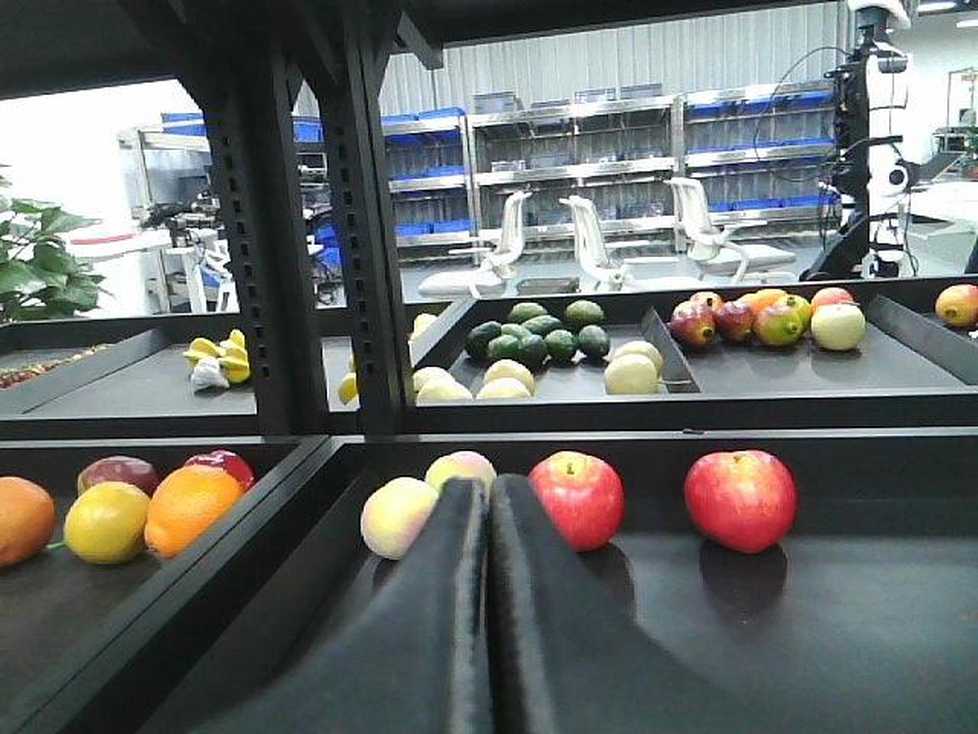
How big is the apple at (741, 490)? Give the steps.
Real size ~ 9.0 cm
Edge pixels: (741, 451), (741, 551)
Size in pixels = 551 - 451 = 100 px
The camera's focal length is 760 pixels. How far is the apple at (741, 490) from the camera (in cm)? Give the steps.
Depth = focal length * real size / size in pixels = 760 * 9.0 / 100 = 68.4 cm
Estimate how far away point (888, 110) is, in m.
2.073
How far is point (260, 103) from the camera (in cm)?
86.1
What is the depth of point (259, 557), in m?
0.670
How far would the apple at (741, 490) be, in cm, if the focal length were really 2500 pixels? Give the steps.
Depth = focal length * real size / size in pixels = 2500 * 9.0 / 100 = 225.0 cm
